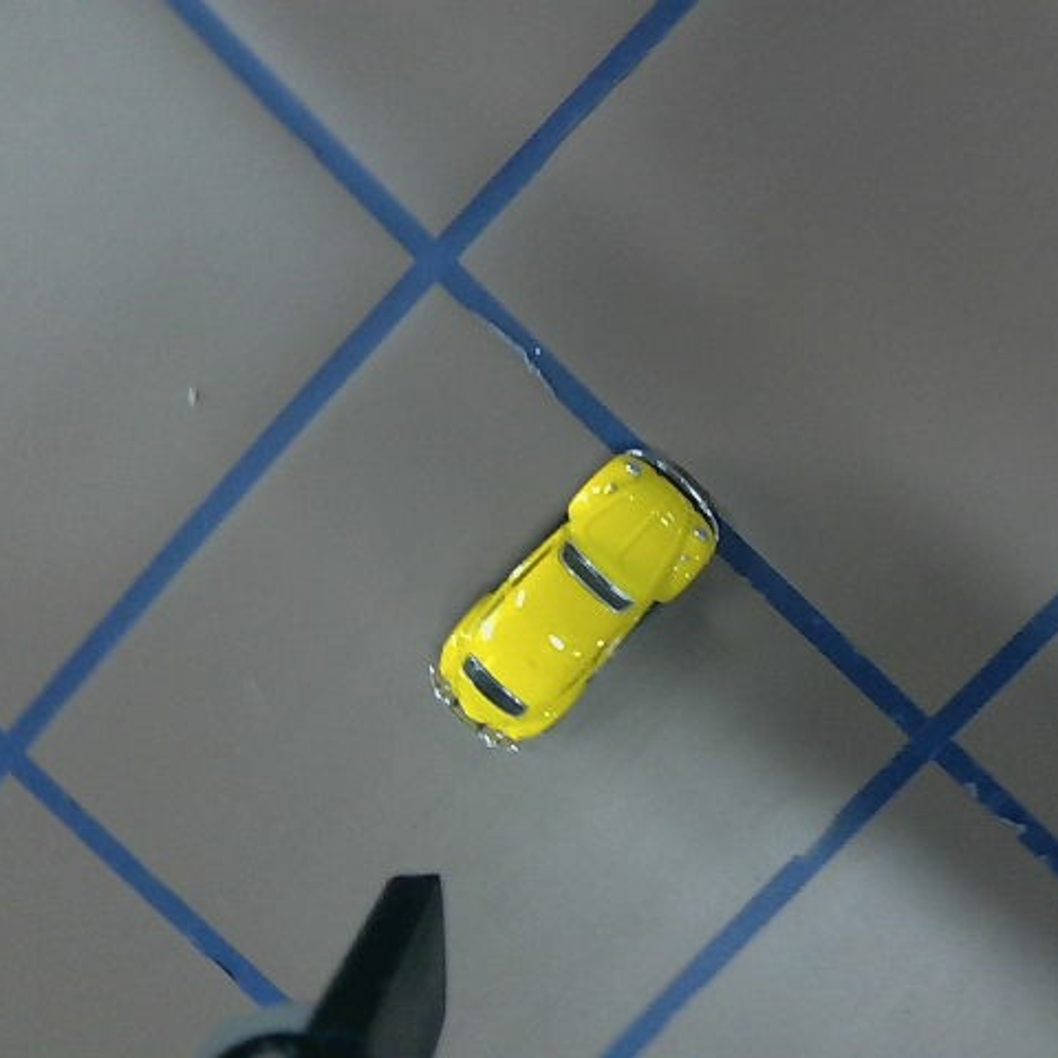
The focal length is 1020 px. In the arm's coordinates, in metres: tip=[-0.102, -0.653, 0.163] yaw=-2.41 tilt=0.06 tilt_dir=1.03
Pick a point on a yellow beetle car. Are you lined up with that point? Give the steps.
Yellow beetle car: pixel (519, 660)
Where the gripper would land: (740, 646)
Gap right in the image ≈ -0.067 m
Gap up in the image ≈ 0.002 m
Image right, in the arm's axes = (cos(yaw), sin(yaw)) = (cos(-2.41), sin(-2.41)) = (-0.744, -0.668)
Image up, in the arm's axes = (-sin(yaw), cos(yaw)) = (0.668, -0.744)
Move = gap right * image right + gap up * image up = -0.067 * (-0.744, -0.668) + 0.002 * (0.668, -0.744) = (0.051, 0.043) m
Goal = tip + move = (-0.102, -0.653) + (0.051, 0.043) = (-0.051, -0.610) m
Length of the move = sqrt(0.051^2 + 0.043^2) = 0.067 m
Lined up (within 0.02 m)? 0.067 >= 0.02, so no
